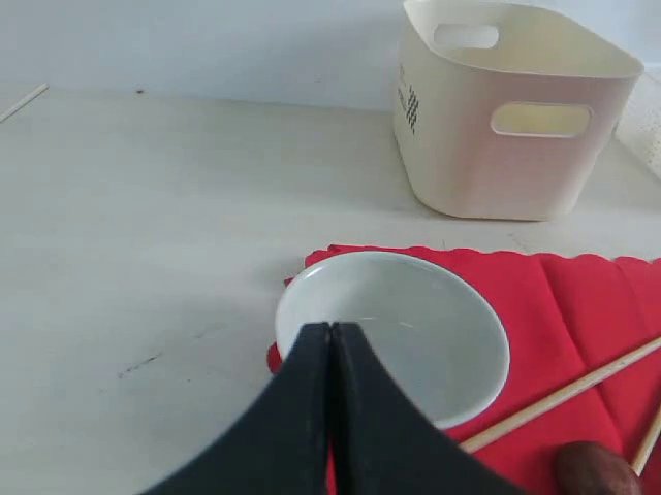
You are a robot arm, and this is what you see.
the spot at pixel (195,215)-the spot at pixel (459,384) closer to camera: spot at pixel (459,384)
the spot at pixel (489,21)-the spot at pixel (372,465) closer to camera: spot at pixel (372,465)
the spot at pixel (593,396)-the spot at pixel (34,119) closer to camera: spot at pixel (593,396)
